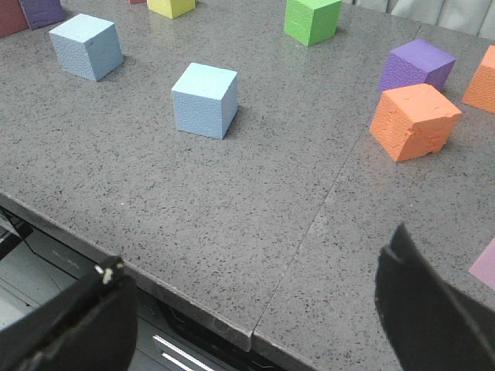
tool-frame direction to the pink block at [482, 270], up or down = down
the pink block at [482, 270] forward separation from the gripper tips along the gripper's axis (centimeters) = 19.3
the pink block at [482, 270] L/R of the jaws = right
